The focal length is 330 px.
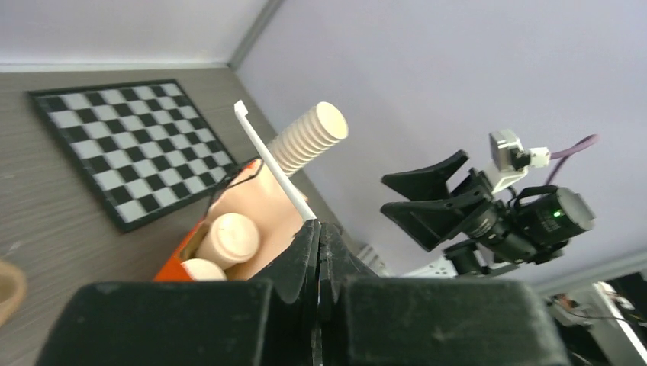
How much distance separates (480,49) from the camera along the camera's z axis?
0.72 metres

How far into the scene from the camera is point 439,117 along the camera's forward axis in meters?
0.81

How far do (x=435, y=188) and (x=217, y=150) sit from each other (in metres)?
0.54

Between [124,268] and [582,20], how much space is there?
952 millimetres

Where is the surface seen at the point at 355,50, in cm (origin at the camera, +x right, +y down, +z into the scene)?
(8.5, -35.2, 85.9)

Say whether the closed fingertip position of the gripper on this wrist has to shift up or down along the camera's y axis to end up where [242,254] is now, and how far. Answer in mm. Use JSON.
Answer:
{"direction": "down", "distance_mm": 100}

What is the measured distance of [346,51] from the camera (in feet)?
2.87

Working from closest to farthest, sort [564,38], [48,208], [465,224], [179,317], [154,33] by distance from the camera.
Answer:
[179,317]
[465,224]
[48,208]
[564,38]
[154,33]

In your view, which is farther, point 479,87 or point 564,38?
point 479,87

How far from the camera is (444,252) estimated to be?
0.71 metres

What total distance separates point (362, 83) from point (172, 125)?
48.8 centimetres

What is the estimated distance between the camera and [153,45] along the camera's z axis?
81.1cm

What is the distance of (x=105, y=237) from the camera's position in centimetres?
56.6

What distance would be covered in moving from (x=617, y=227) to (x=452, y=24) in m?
0.56

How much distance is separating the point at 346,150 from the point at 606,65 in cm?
59.6

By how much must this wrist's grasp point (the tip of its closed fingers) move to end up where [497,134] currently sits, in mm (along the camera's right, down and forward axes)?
(217, -80, 255)

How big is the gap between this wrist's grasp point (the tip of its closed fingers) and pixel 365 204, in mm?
848

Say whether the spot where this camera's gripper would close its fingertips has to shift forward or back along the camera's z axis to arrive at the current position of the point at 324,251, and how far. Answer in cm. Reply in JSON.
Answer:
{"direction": "back", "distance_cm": 4.8}

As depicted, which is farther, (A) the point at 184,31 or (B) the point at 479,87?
(A) the point at 184,31

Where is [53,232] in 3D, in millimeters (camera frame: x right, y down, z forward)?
(-433, 75, 522)

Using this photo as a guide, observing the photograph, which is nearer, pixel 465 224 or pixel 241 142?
pixel 465 224

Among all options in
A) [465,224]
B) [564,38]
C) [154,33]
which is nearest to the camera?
[465,224]

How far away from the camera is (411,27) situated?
2.538ft

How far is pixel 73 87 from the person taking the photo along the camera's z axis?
650 millimetres

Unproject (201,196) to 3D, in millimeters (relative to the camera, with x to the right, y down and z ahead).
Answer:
(-265, 24, 713)

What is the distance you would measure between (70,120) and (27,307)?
1.102 feet

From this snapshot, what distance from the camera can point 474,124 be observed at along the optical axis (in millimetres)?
768
